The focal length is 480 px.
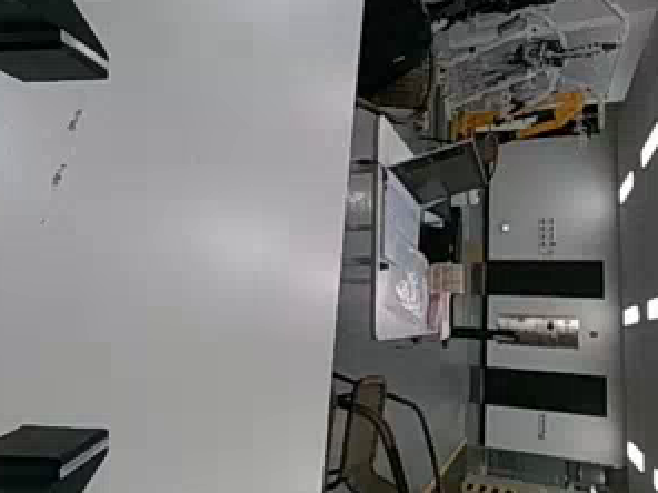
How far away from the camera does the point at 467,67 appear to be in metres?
5.169

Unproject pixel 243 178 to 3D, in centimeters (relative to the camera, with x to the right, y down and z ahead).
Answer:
(-8.5, -6.8, 48.7)

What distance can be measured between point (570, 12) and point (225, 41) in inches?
254.99

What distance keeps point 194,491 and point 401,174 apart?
1.070m

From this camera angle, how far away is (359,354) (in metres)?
3.417

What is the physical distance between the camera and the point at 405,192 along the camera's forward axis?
4.729ft

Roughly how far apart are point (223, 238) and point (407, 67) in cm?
120.8

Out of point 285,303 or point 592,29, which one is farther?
point 592,29

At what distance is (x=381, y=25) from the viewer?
1462mm

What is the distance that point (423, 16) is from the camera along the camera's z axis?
1469mm

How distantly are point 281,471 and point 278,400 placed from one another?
8.3cm

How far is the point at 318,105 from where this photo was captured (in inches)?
25.89

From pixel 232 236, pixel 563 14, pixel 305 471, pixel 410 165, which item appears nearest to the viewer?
pixel 232 236

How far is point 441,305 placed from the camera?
1826mm

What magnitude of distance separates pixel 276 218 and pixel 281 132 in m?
0.103

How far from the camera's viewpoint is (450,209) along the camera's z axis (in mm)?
1690

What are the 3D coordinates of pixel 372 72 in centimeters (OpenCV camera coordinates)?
(13.4, -53.9, 149.1)

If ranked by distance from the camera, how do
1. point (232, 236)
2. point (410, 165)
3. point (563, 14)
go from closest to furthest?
point (232, 236)
point (410, 165)
point (563, 14)

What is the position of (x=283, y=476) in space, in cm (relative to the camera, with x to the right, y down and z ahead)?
(-5.2, 26.4, 55.0)

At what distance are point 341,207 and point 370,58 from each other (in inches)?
35.89

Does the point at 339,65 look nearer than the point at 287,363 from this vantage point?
No

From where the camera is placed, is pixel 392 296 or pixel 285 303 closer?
pixel 285 303

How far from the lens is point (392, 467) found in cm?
159.6
